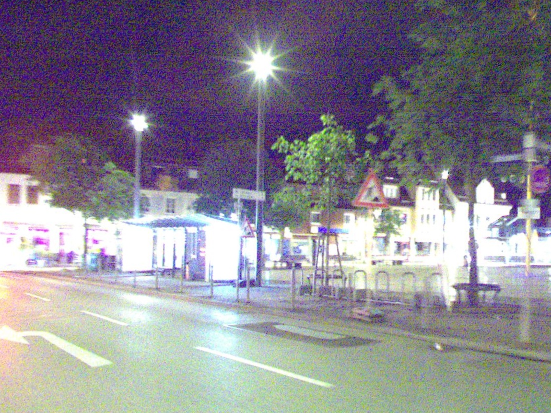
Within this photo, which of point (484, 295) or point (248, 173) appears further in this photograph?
point (248, 173)

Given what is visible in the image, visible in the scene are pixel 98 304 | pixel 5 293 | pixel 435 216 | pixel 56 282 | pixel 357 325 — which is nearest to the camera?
pixel 357 325

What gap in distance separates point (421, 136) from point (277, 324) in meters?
4.79

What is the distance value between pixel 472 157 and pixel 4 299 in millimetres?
13249

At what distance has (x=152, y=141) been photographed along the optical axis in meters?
52.0

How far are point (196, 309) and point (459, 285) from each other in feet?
21.1

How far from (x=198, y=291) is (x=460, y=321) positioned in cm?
980

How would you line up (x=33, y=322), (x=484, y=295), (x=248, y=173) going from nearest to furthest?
1. (x=33, y=322)
2. (x=484, y=295)
3. (x=248, y=173)

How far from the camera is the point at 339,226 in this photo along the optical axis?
55.1m

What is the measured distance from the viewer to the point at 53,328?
10.0 meters

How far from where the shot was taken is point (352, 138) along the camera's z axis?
1698cm

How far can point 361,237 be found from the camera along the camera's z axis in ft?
183

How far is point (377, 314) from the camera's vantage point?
9.85 m

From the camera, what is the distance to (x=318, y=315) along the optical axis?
1095 cm

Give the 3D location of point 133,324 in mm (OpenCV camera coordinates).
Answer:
(-2621, 2177, 10258)

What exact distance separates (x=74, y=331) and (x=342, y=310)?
5453mm

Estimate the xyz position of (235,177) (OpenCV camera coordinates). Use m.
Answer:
(-2.70, -1.99, 38.43)

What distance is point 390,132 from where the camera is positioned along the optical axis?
12478 mm

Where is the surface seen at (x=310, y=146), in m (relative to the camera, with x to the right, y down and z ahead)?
(1.16, -1.85, 16.72)

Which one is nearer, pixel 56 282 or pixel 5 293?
pixel 5 293

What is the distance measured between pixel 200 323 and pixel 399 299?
18.9ft

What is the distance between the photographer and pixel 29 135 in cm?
4689

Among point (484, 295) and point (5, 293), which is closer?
point (484, 295)
